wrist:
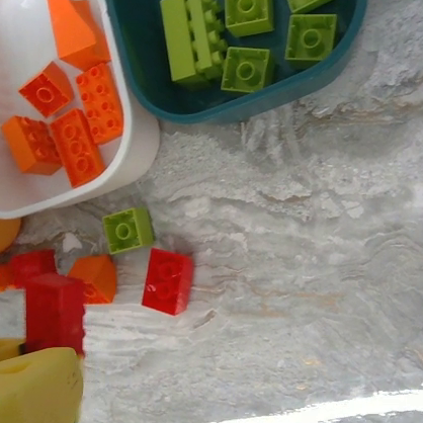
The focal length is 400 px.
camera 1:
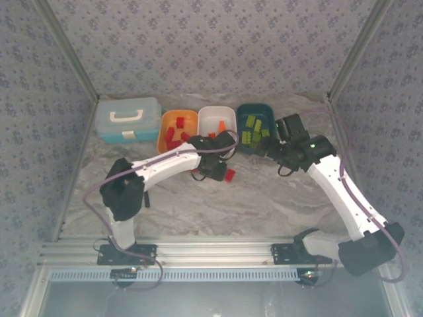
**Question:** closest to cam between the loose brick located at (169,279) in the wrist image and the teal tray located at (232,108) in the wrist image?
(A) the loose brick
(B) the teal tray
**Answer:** (B)

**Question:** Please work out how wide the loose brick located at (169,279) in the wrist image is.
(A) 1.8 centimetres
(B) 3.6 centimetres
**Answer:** (B)

